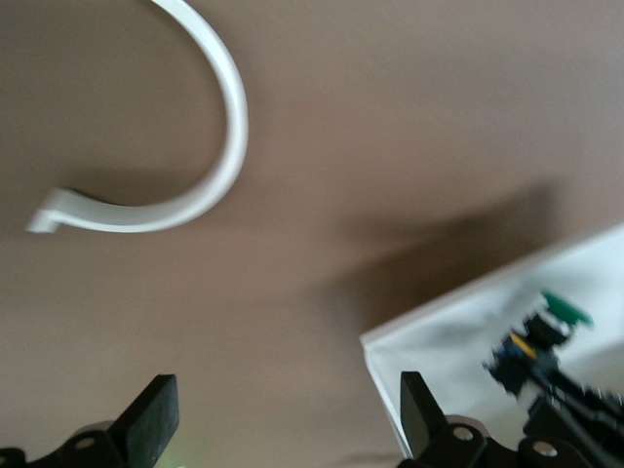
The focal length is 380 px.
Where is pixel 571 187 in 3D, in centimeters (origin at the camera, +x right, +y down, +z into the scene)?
(24.7, -4.9, 36.0)

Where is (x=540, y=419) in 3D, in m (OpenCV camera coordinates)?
(0.153, 0.123, 0.253)

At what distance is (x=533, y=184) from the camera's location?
13.73 inches

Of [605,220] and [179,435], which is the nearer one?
[605,220]

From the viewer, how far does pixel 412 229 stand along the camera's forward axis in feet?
1.146

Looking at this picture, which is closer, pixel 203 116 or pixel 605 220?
pixel 203 116

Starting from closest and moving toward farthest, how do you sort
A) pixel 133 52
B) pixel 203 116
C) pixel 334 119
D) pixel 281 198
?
pixel 133 52 < pixel 203 116 < pixel 334 119 < pixel 281 198

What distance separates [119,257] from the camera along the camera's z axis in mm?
302

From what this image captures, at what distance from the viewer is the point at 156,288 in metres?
0.326

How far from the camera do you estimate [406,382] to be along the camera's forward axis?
0.139 meters

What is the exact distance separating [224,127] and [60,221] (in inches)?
5.49

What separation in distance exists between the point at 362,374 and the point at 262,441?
0.538 feet

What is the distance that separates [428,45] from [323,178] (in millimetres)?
120

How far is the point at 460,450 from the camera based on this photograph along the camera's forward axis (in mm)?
96

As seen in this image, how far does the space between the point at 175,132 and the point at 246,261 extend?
12.3cm

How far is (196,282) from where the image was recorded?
331mm

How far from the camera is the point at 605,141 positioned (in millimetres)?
338

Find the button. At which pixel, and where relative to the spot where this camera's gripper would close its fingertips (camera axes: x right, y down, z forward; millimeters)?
(564, 310), offset (207, -5, 132)
